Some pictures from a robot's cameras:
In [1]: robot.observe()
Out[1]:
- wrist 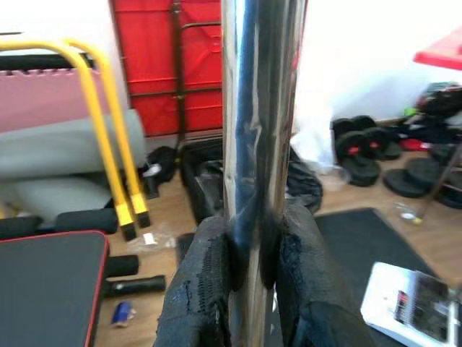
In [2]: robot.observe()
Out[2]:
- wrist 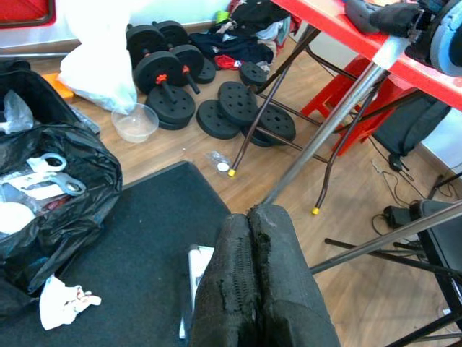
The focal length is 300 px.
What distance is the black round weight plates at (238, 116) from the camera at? About 123.1 centimeters.
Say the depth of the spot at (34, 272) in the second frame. About 59.9 centimeters.
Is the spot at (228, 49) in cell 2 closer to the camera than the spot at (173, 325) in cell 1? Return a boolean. False
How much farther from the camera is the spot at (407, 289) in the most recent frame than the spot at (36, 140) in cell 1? 18.6 centimeters.
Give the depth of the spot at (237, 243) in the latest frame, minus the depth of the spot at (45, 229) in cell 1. -49.6 centimeters.
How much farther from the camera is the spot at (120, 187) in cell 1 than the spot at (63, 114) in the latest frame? 47.2 centimeters.
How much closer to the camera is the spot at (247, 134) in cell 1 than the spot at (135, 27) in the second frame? 103.0 centimeters.
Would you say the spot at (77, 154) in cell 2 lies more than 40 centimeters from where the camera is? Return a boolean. True
